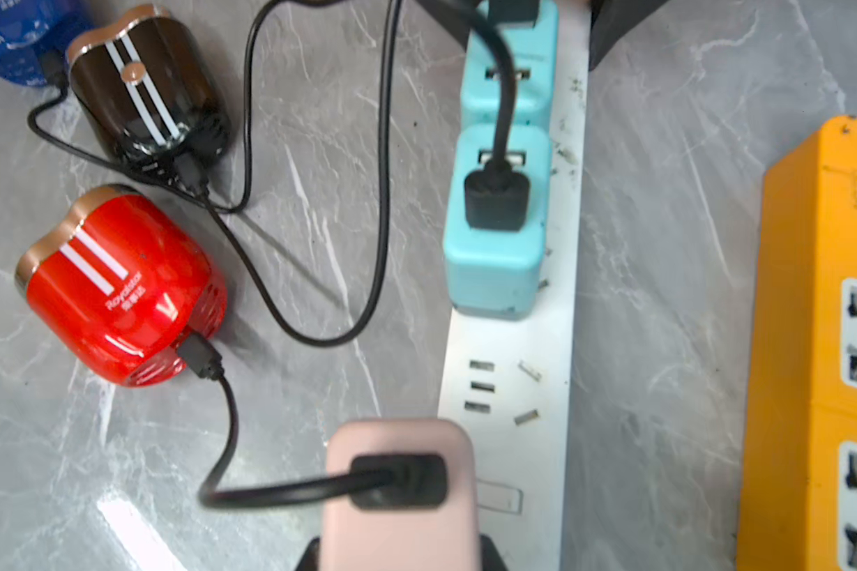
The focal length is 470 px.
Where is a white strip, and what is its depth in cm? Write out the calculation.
Location: (68, 249)
Edges: (62, 245), (111, 292)
Span in pixels = sqrt((111 - 62)^2 + (292 - 245)^2) = 68 px
Physical span: about 2.4 cm
Distance from the camera = focal length * physical span / span in pixels = 470 * 2.4 / 68 = 16.6 cm
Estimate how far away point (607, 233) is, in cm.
19.4
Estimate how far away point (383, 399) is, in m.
0.18
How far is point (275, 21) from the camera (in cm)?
24.0
